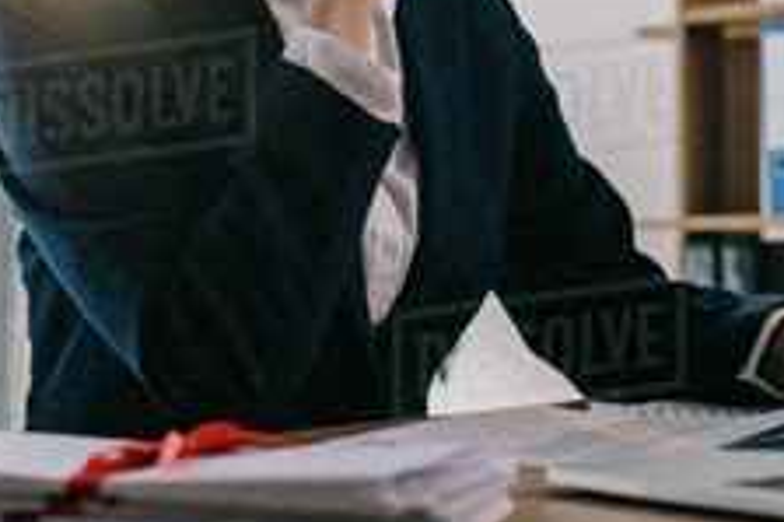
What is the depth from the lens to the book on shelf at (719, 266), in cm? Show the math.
Edge pixels: (679, 262), (759, 262)
Actual span across the line of sight ≈ 14.8 cm
Span in the image = 759 - 679 = 80 px
Focal length ≈ 1820 px
Depth = focal length * actual span / span in the image = 1820 * 14.8 / 80 = 336.7 cm
